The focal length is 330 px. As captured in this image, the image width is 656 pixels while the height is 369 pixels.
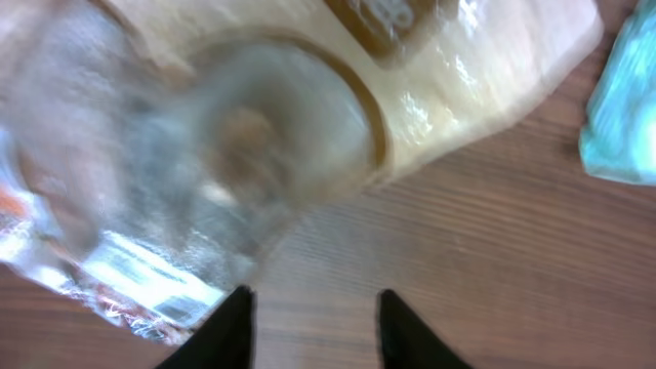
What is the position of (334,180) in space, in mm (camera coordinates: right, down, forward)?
(4, -1, 146)

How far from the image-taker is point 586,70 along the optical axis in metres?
0.121

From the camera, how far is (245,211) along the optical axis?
15.5 centimetres

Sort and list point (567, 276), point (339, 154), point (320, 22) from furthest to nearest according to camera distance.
point (567, 276)
point (339, 154)
point (320, 22)

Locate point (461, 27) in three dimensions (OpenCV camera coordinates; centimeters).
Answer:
(4.9, -5.5, 11.7)

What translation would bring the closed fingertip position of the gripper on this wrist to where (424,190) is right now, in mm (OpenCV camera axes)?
(44, -32, 50)

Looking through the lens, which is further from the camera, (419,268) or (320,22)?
(419,268)

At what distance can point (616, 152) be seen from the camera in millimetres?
118

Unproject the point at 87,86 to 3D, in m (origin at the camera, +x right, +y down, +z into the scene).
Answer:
(-0.096, -0.039, 0.133)

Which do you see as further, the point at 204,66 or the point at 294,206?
the point at 294,206

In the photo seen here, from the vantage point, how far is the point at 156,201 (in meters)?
0.155

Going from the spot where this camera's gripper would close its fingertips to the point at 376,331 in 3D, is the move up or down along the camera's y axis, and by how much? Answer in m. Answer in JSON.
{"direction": "down", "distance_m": 0.047}

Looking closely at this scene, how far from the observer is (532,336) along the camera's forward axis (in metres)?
0.179

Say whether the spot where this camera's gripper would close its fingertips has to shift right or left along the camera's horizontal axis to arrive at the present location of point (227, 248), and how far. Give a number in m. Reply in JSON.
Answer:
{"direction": "left", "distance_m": 0.048}

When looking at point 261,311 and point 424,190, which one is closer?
point 424,190

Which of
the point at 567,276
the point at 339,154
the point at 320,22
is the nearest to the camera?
the point at 320,22

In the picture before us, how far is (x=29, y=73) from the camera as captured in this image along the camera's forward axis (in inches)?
5.18

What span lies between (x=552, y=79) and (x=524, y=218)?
0.200 ft

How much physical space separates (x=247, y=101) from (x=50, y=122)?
0.086 metres

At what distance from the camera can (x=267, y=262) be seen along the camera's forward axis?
0.547 ft

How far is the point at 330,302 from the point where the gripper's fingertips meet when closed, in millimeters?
86

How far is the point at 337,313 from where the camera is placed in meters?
0.179

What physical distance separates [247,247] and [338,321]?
0.216ft

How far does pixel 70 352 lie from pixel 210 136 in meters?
0.179

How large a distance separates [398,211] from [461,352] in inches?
3.96

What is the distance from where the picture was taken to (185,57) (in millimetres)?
127

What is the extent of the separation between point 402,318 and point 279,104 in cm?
9.2
